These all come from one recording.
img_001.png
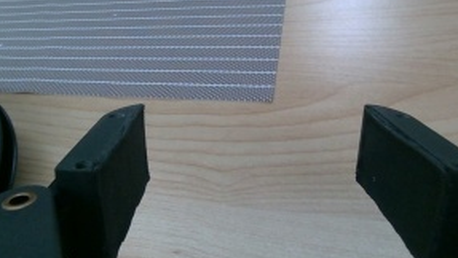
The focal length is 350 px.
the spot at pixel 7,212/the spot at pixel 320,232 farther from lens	The spot at pixel 320,232
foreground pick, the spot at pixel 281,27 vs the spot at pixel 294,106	The spot at pixel 294,106
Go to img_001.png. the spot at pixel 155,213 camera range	178 millimetres
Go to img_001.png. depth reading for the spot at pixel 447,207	70 millimetres
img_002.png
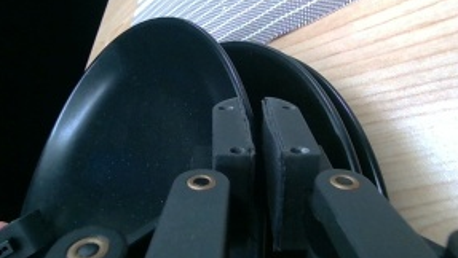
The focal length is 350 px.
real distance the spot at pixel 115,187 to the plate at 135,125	37 millimetres
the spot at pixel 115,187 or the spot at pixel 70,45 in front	The spot at pixel 115,187
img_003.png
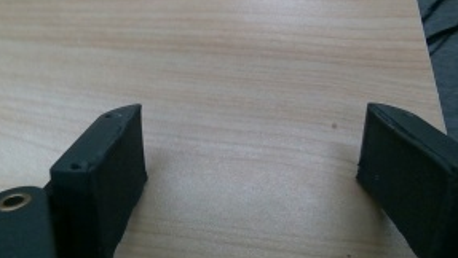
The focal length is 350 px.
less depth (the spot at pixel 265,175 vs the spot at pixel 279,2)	The spot at pixel 265,175
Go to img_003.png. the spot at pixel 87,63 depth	127 millimetres
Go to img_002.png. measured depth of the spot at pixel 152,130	191 millimetres
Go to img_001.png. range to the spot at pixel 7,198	67 millimetres
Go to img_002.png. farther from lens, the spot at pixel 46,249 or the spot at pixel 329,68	The spot at pixel 46,249
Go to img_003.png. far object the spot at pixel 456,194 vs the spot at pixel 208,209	The spot at pixel 208,209
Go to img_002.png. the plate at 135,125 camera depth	202 millimetres
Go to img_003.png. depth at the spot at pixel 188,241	99 millimetres
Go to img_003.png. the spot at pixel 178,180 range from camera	107 millimetres
